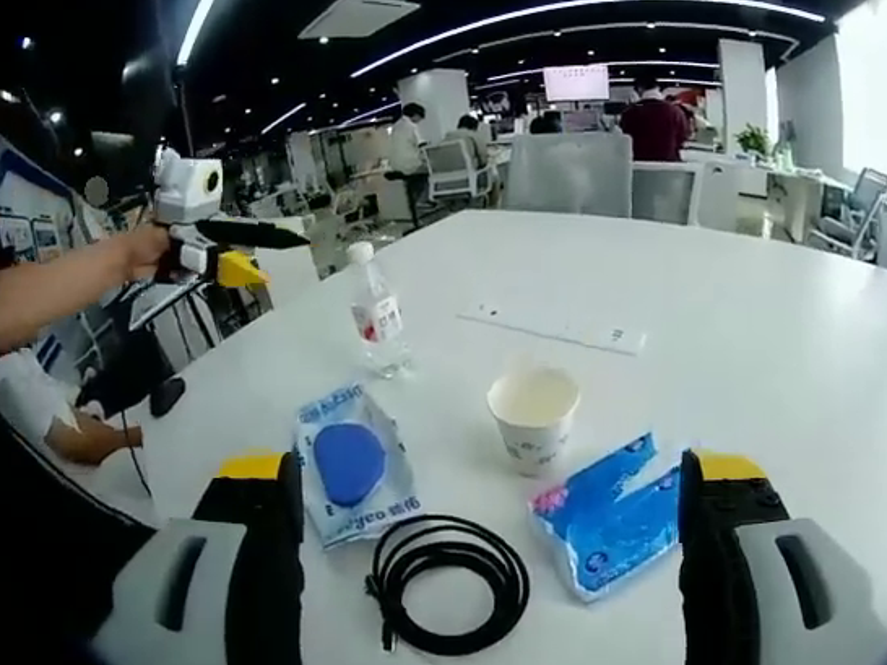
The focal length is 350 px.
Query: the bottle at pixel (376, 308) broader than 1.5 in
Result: Yes
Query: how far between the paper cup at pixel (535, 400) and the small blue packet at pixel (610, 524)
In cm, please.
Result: Somewhere around 12.2 cm.
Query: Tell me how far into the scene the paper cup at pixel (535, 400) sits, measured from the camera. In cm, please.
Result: It's roughly 27.8 cm from the lens.
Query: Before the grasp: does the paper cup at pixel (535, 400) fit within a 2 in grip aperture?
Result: No
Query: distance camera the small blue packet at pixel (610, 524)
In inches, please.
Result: Looks like 8.1 in.
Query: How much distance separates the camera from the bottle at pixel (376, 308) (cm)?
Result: Its depth is about 40.1 cm.
